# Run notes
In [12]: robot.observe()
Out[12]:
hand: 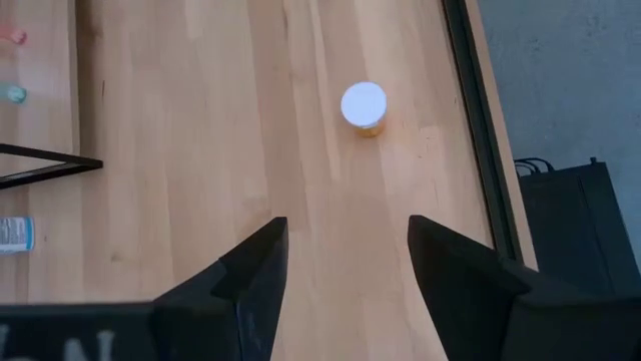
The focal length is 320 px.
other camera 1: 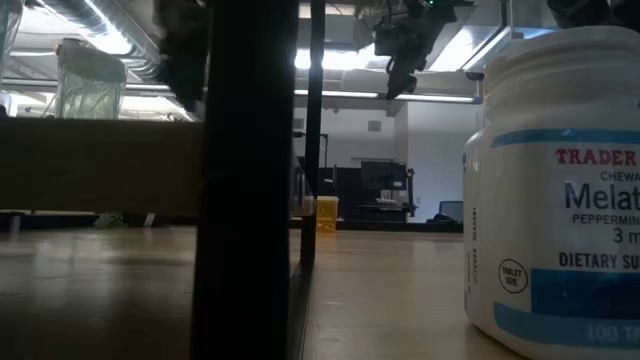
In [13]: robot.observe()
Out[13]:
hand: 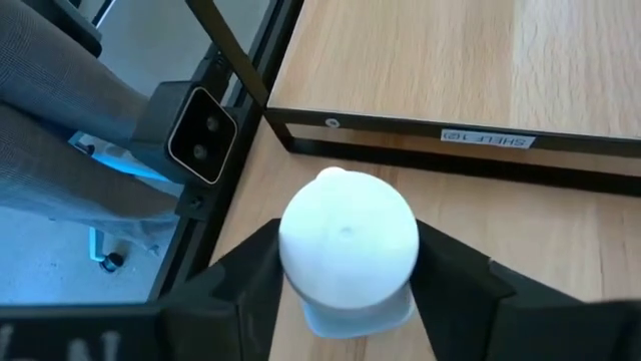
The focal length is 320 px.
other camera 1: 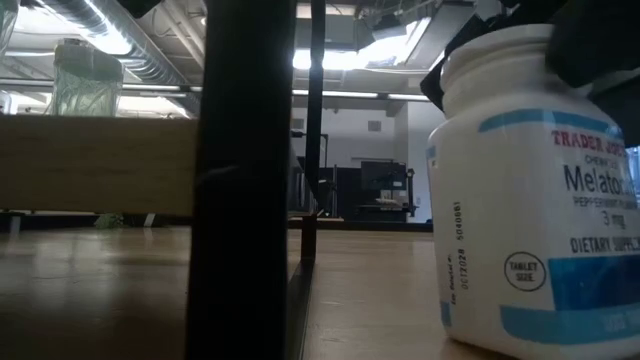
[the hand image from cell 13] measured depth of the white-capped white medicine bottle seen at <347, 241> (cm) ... 8.5
